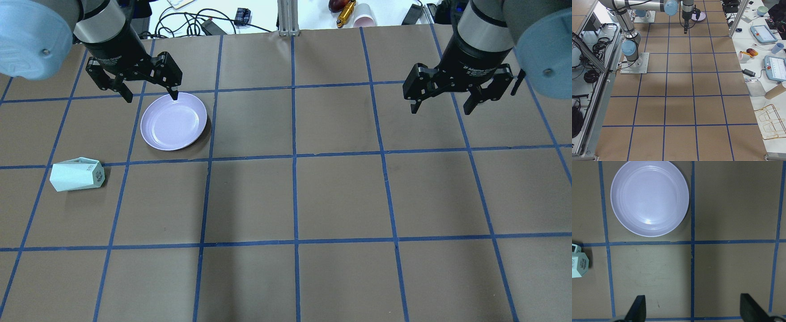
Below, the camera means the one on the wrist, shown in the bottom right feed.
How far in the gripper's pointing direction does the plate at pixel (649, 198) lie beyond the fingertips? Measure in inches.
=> 10.8
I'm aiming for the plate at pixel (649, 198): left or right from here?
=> left
